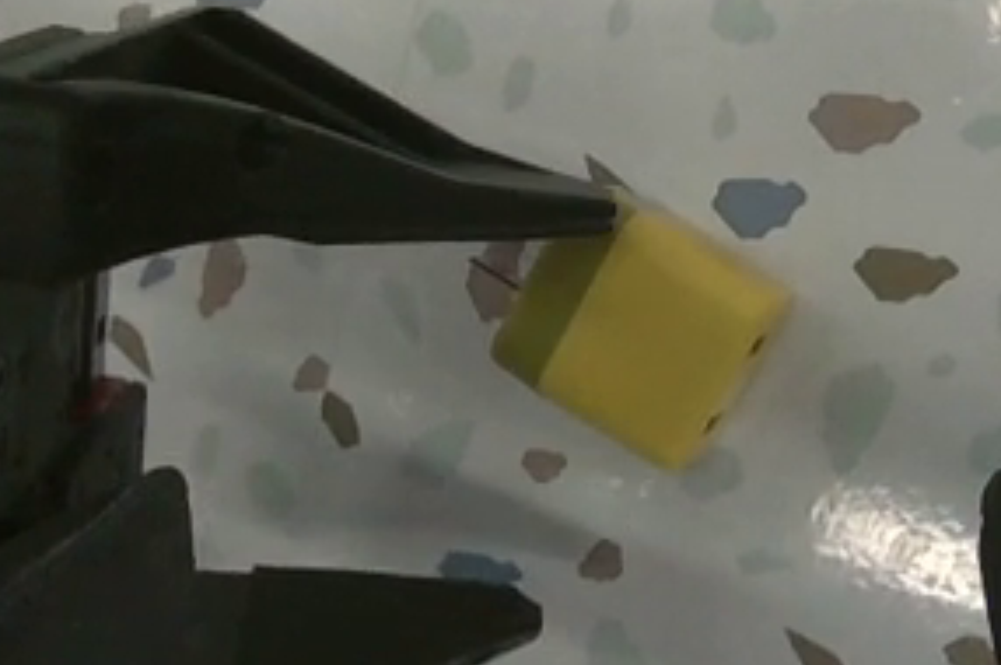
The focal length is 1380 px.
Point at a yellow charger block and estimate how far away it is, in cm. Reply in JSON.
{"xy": [642, 330], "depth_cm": 26.0}
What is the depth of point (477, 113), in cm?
29.9
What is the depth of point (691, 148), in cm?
28.2
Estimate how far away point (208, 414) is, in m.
0.33
